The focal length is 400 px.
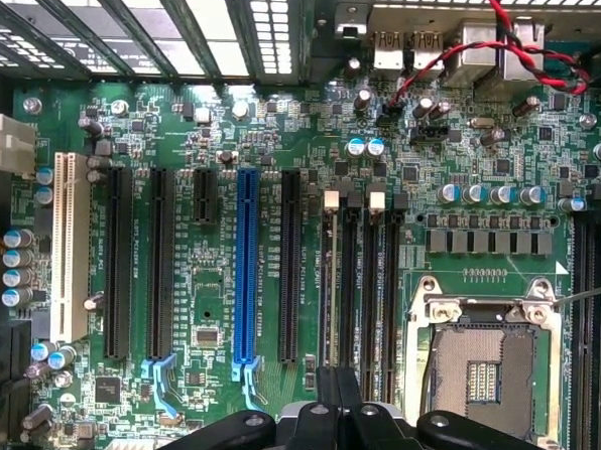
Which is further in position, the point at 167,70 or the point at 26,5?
the point at 167,70

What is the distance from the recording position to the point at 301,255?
19.2cm

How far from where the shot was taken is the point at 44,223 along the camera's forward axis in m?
0.189

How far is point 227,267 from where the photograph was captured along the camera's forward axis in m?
0.193

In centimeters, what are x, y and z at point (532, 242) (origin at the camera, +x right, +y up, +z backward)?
(11.2, -0.8, -18.9)

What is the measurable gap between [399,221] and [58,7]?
0.153 meters

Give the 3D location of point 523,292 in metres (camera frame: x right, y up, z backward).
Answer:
(0.110, -0.033, -0.192)

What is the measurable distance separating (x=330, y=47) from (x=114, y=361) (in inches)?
7.19

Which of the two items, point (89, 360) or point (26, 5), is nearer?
point (26, 5)

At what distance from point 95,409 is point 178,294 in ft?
0.227

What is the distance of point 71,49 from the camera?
0.538 ft

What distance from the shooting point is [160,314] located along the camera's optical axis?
0.605 ft

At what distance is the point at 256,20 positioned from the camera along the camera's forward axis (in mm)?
136

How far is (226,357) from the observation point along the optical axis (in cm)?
19.2

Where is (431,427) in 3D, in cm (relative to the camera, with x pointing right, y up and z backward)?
(3.2, -4.9, -9.5)

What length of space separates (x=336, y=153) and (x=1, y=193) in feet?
0.530

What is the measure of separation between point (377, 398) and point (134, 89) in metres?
0.191

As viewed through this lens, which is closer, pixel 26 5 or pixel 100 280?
pixel 26 5

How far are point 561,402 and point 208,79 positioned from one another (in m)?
0.234

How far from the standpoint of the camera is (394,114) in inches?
7.13

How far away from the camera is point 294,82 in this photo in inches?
7.48
